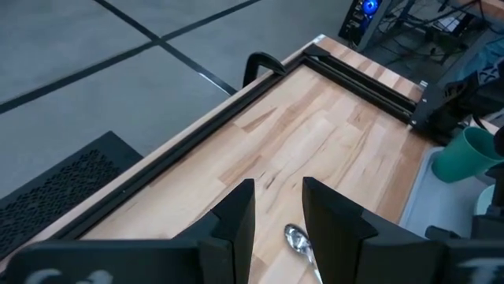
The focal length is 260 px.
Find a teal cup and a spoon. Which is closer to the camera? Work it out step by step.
Teal cup: at (468, 156), depth ≈ 45.3 cm
Spoon: at (296, 237), depth ≈ 39.8 cm
Depths: 39.8 < 45.3
Closer: spoon
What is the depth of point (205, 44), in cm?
216.6
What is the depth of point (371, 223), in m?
0.066
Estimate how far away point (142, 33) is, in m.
2.116
